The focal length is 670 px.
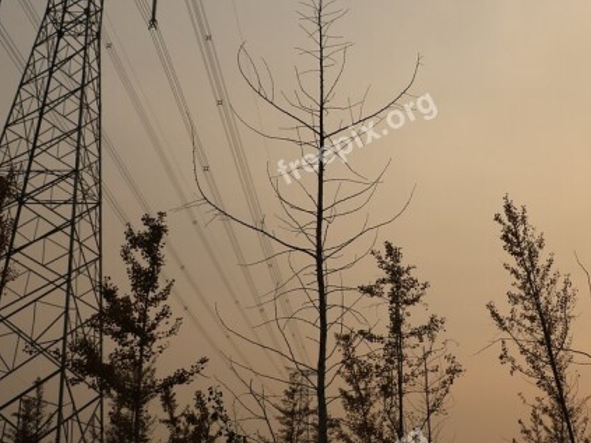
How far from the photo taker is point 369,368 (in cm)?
2534

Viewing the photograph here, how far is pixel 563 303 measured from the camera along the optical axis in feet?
66.0

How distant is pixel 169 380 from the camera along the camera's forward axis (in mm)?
20530

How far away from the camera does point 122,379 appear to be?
2078 cm

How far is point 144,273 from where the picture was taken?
21215mm

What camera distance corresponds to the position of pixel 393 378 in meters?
24.8

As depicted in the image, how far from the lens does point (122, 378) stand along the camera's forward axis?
20.9m

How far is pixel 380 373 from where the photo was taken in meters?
24.9

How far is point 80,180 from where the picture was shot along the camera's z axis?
56.2 ft
